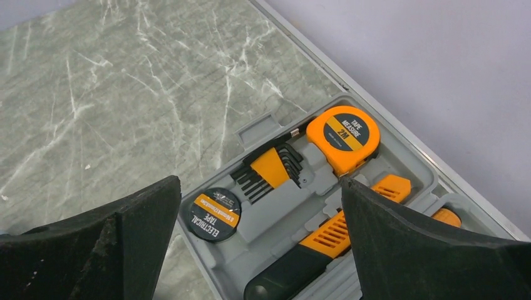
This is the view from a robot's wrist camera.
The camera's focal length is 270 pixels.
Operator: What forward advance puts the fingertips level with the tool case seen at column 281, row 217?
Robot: About 18 mm along the axis.
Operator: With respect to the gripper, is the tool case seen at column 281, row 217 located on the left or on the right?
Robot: I'm going with right.
